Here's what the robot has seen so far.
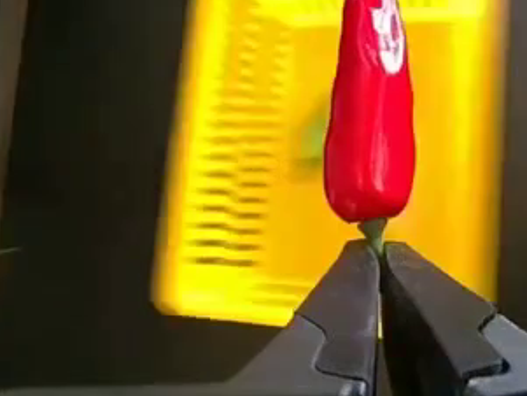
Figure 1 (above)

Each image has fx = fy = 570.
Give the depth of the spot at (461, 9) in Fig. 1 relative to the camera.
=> Maybe 23 centimeters.
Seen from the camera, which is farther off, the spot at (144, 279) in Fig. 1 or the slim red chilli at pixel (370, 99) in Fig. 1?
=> The spot at (144, 279) in Fig. 1 is further away.
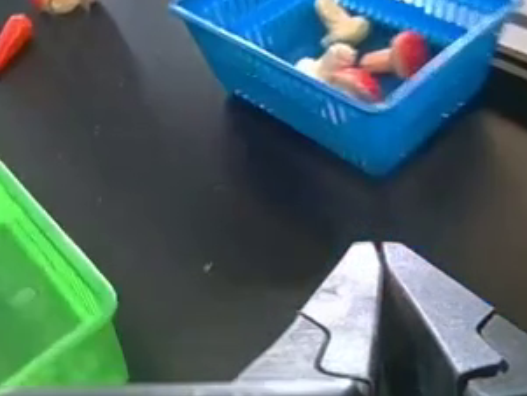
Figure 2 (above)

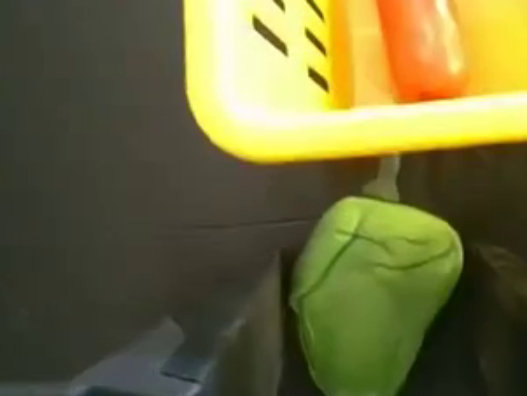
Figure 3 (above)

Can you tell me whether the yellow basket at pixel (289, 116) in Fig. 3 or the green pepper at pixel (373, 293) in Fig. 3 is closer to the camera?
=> Closer: the yellow basket
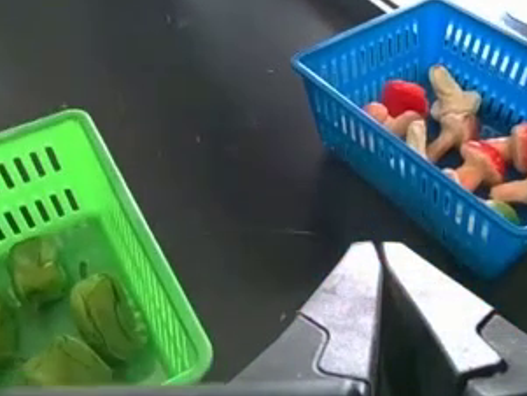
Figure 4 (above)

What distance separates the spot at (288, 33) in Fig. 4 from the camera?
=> The camera is 42 centimeters from the spot at (288, 33) in Fig. 4.
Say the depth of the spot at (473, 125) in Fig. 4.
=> Its depth is about 30 centimeters.
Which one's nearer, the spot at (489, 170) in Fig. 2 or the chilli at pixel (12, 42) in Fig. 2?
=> The nearer one is the spot at (489, 170) in Fig. 2.
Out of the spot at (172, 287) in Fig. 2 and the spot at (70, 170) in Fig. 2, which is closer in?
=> Looks like the spot at (172, 287) in Fig. 2.
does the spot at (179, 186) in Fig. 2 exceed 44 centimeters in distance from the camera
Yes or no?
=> No
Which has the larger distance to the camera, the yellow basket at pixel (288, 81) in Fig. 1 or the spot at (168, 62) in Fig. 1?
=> The farther one is the spot at (168, 62) in Fig. 1.
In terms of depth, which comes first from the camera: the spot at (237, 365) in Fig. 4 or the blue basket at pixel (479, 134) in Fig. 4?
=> The spot at (237, 365) in Fig. 4, I think.
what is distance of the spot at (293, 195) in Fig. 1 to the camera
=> I'd estimate 26 centimeters.
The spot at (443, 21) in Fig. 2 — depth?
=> Close to 30 centimeters.
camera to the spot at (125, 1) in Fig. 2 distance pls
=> Close to 45 centimeters.
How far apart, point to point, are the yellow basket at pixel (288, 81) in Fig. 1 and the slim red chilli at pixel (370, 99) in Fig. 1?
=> My estimate is 17 centimeters.
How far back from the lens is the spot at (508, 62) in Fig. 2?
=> It's about 29 centimeters away.
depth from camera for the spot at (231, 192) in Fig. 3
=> About 13 centimeters.
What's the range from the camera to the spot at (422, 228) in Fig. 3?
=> About 10 centimeters.
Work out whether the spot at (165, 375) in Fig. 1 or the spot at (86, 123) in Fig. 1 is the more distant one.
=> That would be the spot at (86, 123) in Fig. 1.
